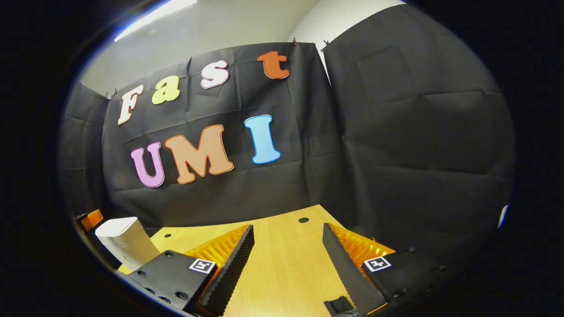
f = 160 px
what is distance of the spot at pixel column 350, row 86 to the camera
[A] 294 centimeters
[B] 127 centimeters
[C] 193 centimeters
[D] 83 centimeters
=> D
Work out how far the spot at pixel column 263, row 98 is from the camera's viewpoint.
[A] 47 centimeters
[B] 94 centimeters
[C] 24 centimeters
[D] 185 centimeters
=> B
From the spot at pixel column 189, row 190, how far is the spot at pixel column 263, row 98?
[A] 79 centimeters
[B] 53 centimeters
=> A
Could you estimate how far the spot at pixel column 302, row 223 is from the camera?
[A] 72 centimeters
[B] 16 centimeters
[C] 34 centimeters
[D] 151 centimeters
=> A
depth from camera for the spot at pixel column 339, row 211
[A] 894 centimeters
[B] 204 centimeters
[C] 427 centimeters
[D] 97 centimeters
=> D
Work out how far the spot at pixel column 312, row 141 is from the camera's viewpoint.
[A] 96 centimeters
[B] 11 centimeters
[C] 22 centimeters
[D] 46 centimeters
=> A
